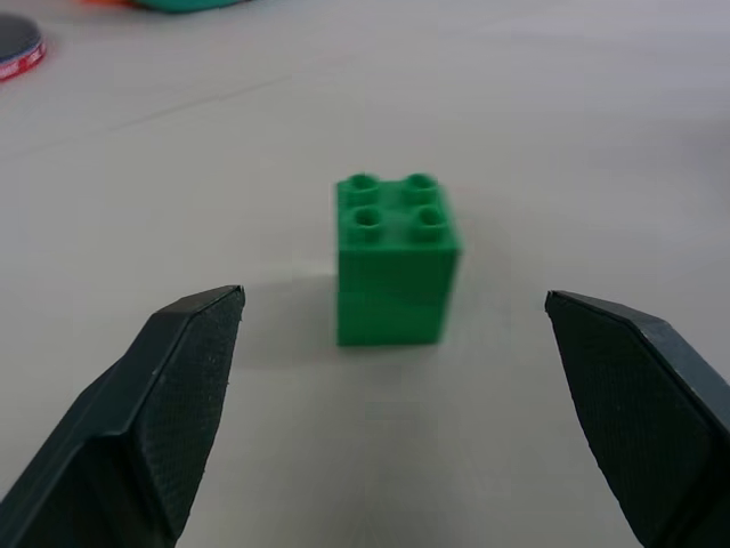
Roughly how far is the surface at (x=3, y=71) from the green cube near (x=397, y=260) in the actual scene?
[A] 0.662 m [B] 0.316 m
B
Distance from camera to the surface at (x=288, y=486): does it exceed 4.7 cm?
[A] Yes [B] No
A
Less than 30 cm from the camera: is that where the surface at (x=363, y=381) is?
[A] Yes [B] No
A
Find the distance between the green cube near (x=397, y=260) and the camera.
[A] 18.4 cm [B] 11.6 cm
B
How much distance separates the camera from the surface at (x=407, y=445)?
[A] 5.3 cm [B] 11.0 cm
B
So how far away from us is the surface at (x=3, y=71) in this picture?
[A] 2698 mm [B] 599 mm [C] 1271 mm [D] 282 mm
D
